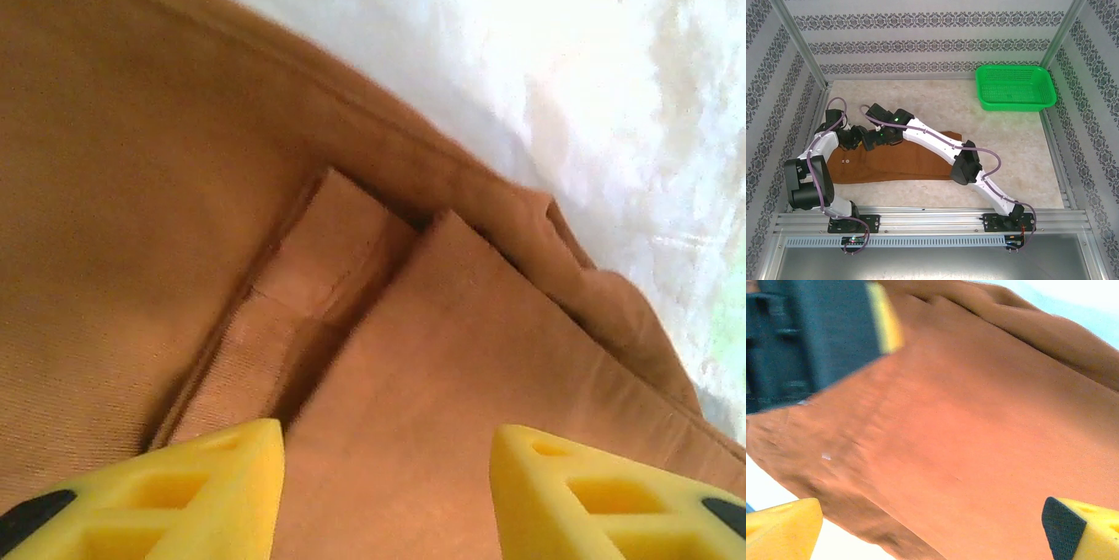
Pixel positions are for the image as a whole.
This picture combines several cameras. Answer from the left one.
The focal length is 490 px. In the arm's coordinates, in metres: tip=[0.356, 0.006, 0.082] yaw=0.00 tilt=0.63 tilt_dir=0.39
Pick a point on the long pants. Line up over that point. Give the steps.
Long pants: at (135, 203)
Where the gripper would land: (285, 355)
Gap right in the picture ≈ -0.034 m
Gap up in the picture ≈ 0.044 m
Picture right, in the arm's axes = (cos(yaw), sin(yaw)) = (cos(0.00), sin(0.00)) = (1.000, 0.000)
Picture up, in the arm's axes = (-sin(yaw), cos(yaw)) = (0.000, 1.000)
Move = gap right × picture right + gap up × picture up = -0.034 × (1.000, 0.000) + 0.044 × (0.000, 1.000) = (-0.034, 0.044) m
Goal = tip + move = (0.356, 0.006) + (-0.034, 0.044) = (0.322, 0.050) m
Length of the move = √((-0.034)² + 0.044²) = 0.056 m
Lined up to begin with (within 0.02 m)? 0.056 ≥ 0.02, so no
